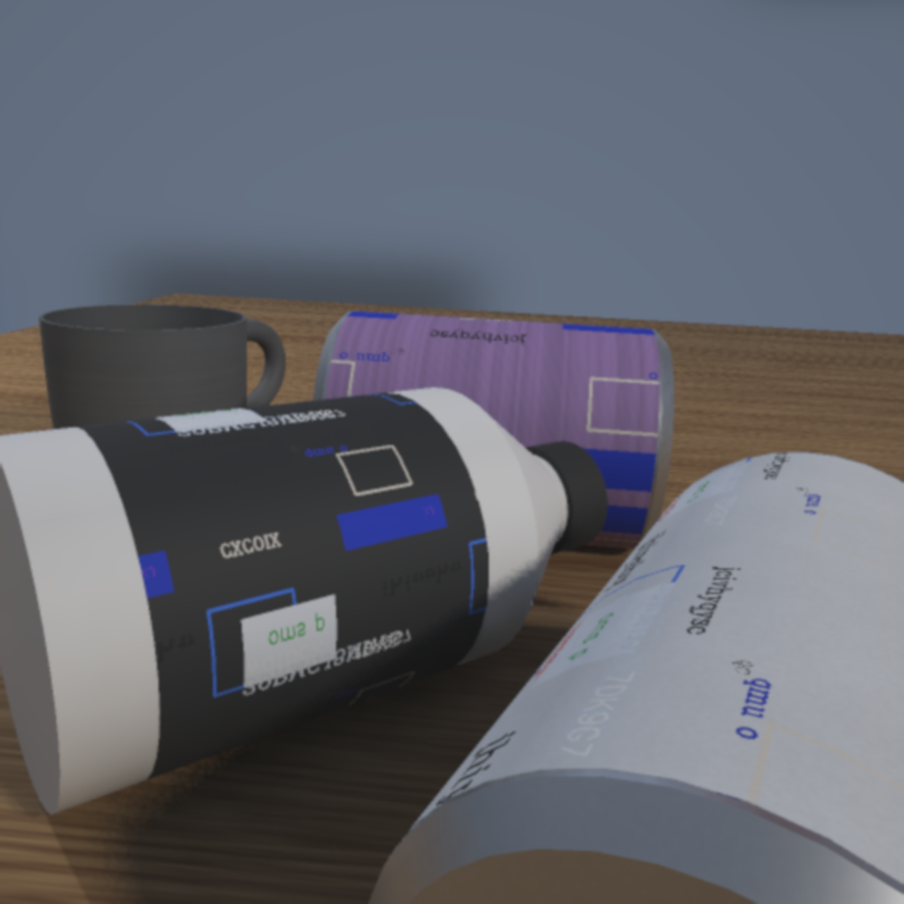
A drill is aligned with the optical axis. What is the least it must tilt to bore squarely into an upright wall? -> about 17°
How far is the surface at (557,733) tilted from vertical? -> about 58°
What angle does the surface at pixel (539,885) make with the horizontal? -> about 90°
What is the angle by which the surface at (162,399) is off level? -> about 88°
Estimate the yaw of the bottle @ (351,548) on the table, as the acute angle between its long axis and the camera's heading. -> about 52°
